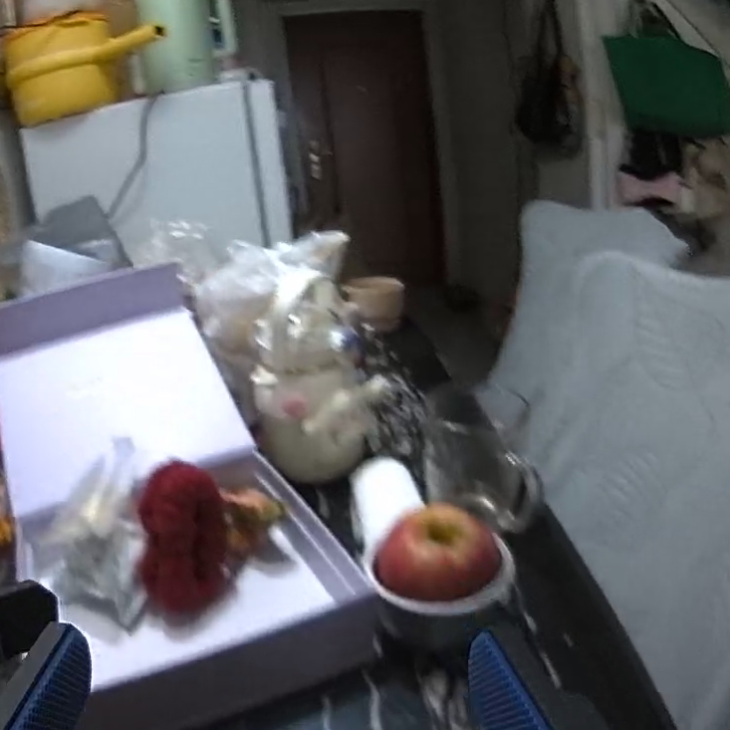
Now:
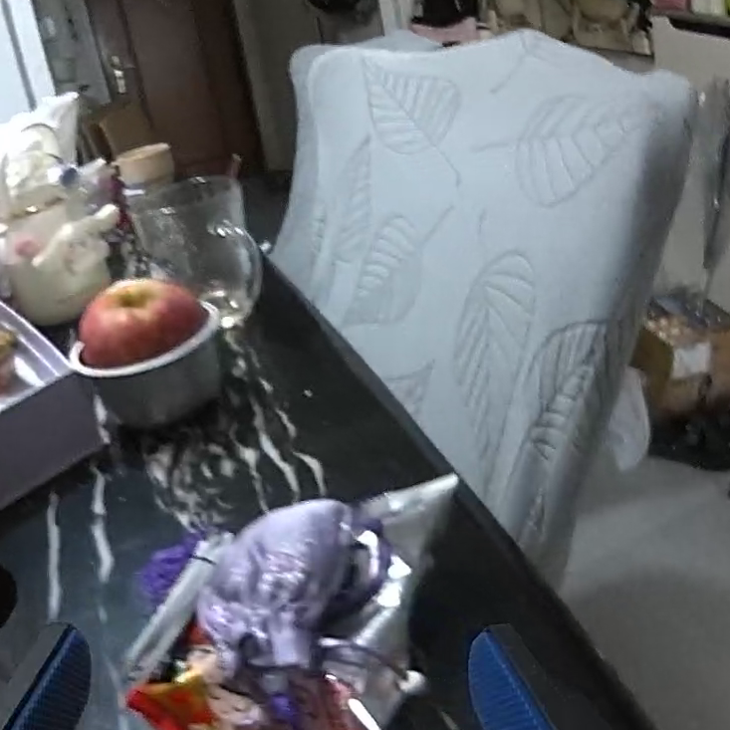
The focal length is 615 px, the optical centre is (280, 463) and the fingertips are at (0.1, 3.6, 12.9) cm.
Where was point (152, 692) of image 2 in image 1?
out of view
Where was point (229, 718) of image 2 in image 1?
out of view
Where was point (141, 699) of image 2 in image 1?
out of view
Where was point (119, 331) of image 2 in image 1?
[431, 568]
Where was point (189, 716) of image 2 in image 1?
out of view
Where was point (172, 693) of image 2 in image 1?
out of view
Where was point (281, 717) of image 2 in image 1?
out of view
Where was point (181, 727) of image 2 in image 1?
out of view
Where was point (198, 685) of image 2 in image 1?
out of view
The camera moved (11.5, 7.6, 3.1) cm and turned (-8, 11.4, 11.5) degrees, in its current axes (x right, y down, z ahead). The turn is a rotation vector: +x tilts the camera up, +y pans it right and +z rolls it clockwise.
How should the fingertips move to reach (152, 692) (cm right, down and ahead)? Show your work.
In image 1: out of view, so can't triangulate
Estimated depth ≈ 20.6 cm
Right of the camera ≈ -4.6 cm
Down from the camera ≈ 8.2 cm
From the fingertips = (right, down, depth) − fingertips = (-4.6, 8.2, 20.6) − (0.1, 3.6, 12.9) = (-4.7, 4.6, 7.7) cm
Between the fingers? no
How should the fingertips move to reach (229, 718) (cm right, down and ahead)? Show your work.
In image 1: out of view, so can't triangulate
Estimated depth ≈ 19.9 cm
Right of the camera ≈ -1.8 cm
Down from the camera ≈ 8.8 cm
From the fingertips = (right, down, depth) − fingertips = (-1.8, 8.8, 19.9) − (0.1, 3.6, 12.9) = (-1.9, 5.2, 7.0) cm
Between the fingers? no
